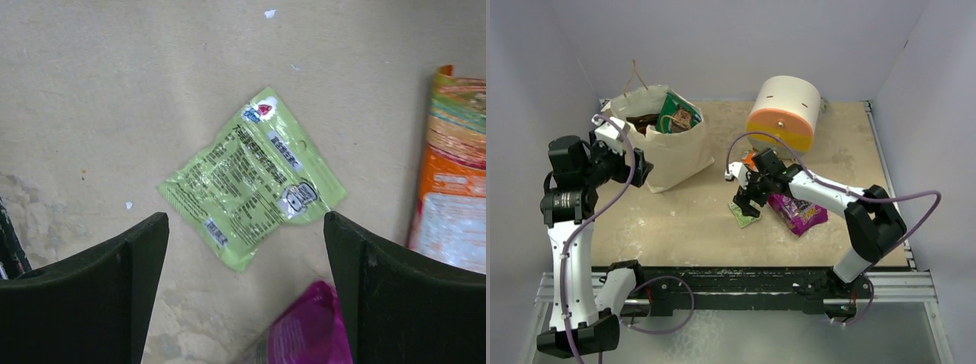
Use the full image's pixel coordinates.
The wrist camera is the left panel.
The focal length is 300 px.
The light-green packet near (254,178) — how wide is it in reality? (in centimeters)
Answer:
Somewhere near 10.1 centimeters.
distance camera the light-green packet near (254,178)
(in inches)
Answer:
I'd estimate 7.9 inches.
